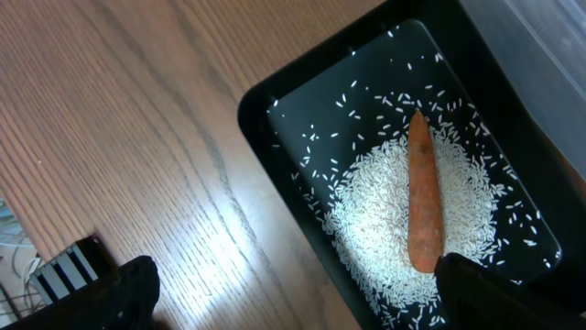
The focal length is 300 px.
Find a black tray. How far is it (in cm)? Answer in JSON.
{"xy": [308, 104], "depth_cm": 26.1}
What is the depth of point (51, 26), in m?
0.28
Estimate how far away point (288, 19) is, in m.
0.26
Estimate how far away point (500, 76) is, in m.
0.22
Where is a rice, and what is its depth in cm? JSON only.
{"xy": [367, 220], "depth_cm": 25.9}
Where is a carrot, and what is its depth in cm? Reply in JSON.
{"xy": [426, 221], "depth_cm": 23.2}
